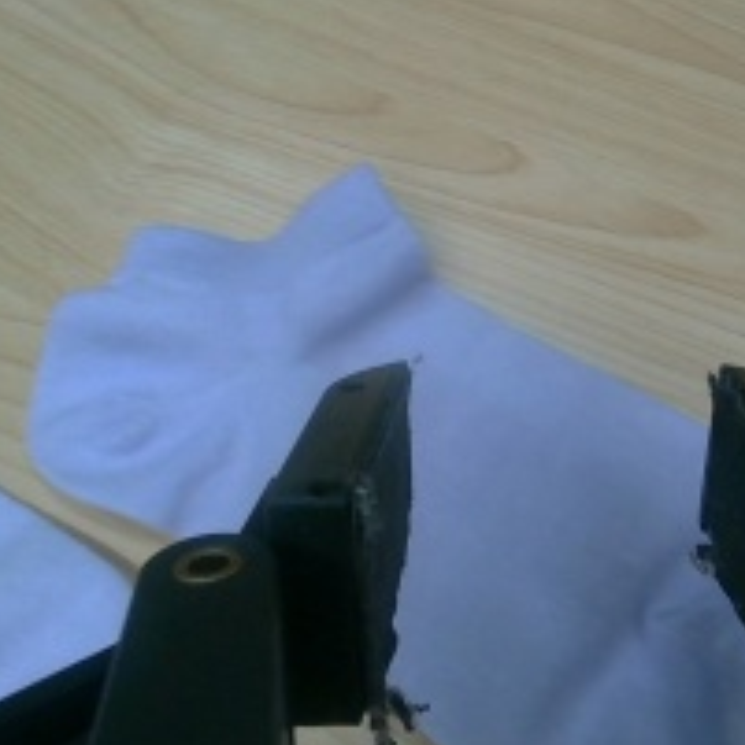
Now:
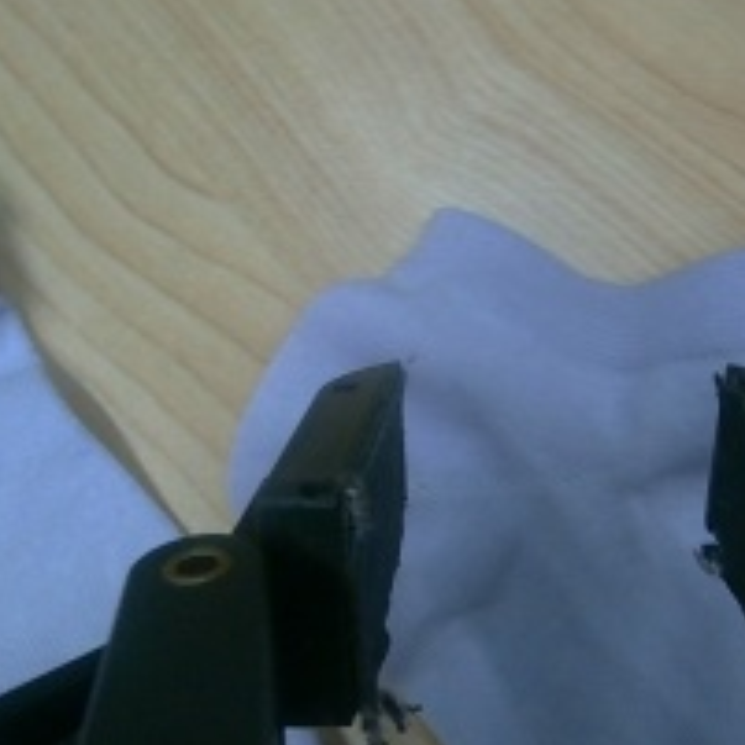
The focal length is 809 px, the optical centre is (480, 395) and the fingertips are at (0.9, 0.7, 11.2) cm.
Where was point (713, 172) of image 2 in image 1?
[322, 151]
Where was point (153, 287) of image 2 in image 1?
out of view
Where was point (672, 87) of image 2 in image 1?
[283, 105]
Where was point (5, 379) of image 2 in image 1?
out of view
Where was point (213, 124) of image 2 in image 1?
out of view
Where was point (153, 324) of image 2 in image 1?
out of view
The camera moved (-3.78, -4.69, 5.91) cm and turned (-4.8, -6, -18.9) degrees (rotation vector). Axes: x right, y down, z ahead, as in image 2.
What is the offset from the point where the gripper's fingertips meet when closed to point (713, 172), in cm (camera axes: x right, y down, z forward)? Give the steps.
In image 1: (322, 151)
Lens distortion: small
Corrected for the turn = (322, 151) rotated by (4.8, 6, 18.9) degrees = (504, 53)
Shift in x = 504 - 713 = -209 px
Pixels from centre = 504 - 480 = 24 px
Depth = (focal length · move right - pixels from centre · move ahead) / shift = (809 · (-3.78) - 24 · 5.91) / (-209) = (-3058.02 - 141.84) / (-209) = -3199.86 / (-209) = 15.3 cm
Right of the camera = (x - centre x) · depth / focal length = (713 - 480) · 15.3 / 809 = 4.4 cm
Down from the camera = (y - centre y) · depth / focal length = (172 - 395) · 15.3 / 809 = -4.2 cm
Offset = (right, down, depth) - fingertips = (4.4, -4.2, 15.3) - (0.9, 0.7, 11.2) = (3.5, -4.9, 4.1) cm
Would the fingertips close on that exact spot? no
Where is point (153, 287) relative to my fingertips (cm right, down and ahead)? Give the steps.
In image 1: out of view, so can't triangulate
Depth ≈ 14.3 cm
Right of the camera = (x - centre x) · depth / focal length = (153 - 480) · 14.3 / 809 = -5.8 cm
Down from the camera = (y - centre y) · depth / focal length = (287 - 395) · 14.3 / 809 = -1.9 cm
Offset = (right, down, depth) - fingertips = (-5.8, -1.9, 14.3) - (0.9, 0.7, 11.2) = (-6.7, -2.6, 3.1) cm
Would the fingertips close on that exact spot? no
